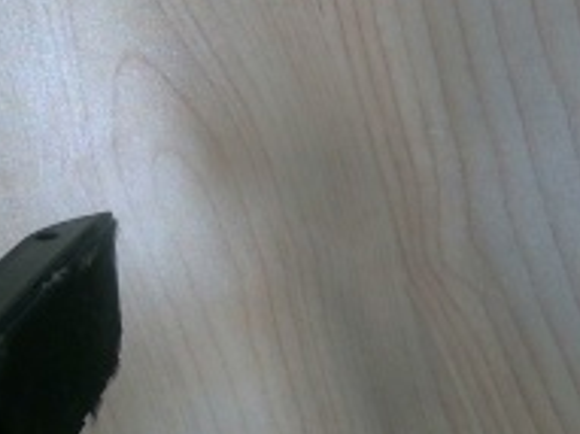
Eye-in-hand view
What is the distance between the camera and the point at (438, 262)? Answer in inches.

About 6.3 inches.

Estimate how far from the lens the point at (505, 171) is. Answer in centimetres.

About 15.5 centimetres.

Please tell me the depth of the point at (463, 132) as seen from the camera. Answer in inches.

About 6.0 inches.

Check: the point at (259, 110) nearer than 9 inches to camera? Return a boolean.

True

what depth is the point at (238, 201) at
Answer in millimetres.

About 154 millimetres.

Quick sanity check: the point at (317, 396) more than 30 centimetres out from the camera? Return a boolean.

False

